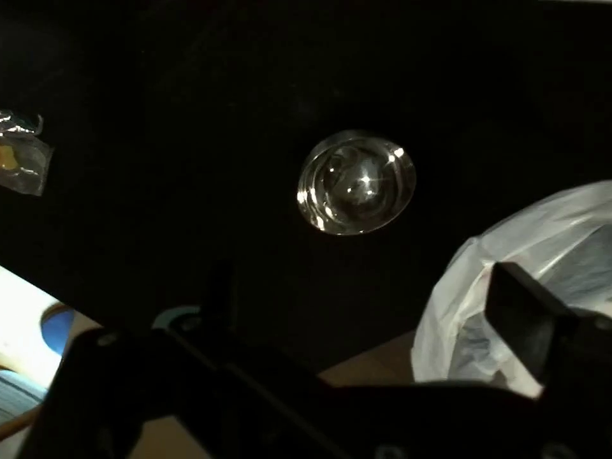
Q1. What's the camera's distance to the spot at pixel (194, 90)? In centimeters, please.
A1. 45.0

Q2. With the spot at pixel (399, 62) as zero, what's the depth of the spot at pixel (118, 247)? In centimeters, please.
A2. 9.7

Q3. What's the distance from my viewpoint to the spot at pixel (262, 178)? In centimeters, please.
A3. 52.7

Q4. What distance separates the spot at pixel (55, 124) from the camera? In centimeters, please.
A4. 45.2

Q5. Determine whether the spot at pixel (32, 133) is located at a distance greater than 28 centimeters from the camera. Return a boolean.
A5. true

Q6. Guess how far the spot at pixel (368, 33) is from the lens. In centimeters, please.
A6. 43.9

Q7. What distance separates the spot at pixel (262, 178) from the spot at pixel (118, 247)? In centimeters, please.
A7. 20.0

